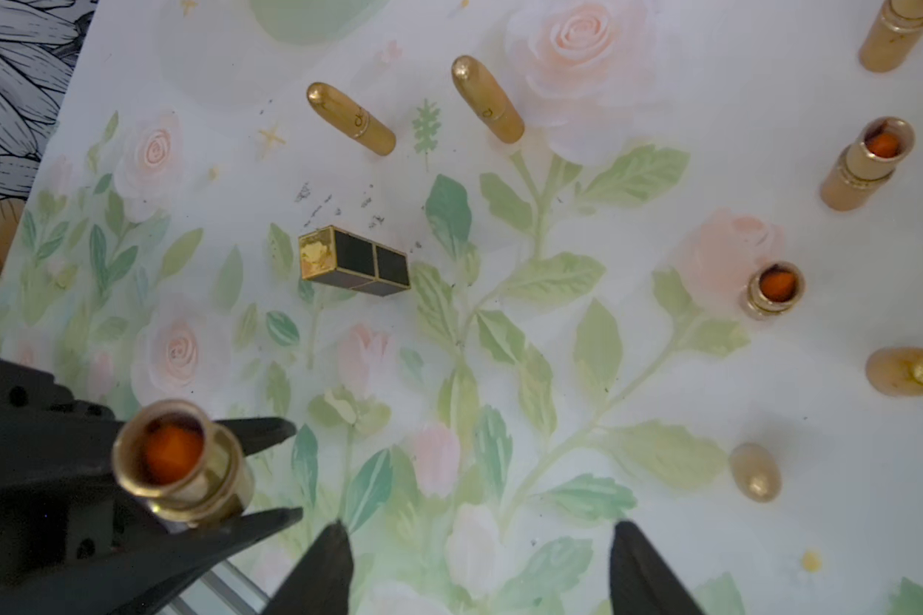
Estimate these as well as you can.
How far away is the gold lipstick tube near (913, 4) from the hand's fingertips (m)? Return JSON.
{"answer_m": 0.249}
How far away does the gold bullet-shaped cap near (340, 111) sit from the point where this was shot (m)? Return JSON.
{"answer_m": 0.296}
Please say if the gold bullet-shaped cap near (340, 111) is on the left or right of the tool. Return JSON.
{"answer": "left"}
